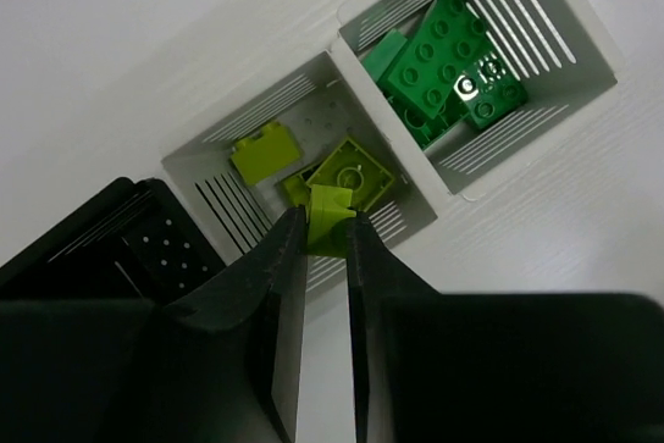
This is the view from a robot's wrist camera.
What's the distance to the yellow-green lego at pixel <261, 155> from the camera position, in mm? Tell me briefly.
The yellow-green lego at pixel <261, 155> appears at a camera distance of 246 mm.
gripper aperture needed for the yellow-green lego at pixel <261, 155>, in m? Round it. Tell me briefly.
Measured across, the yellow-green lego at pixel <261, 155> comes to 0.02 m.
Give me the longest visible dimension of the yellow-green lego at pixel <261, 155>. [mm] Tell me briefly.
The estimated length of the yellow-green lego at pixel <261, 155> is 33 mm.
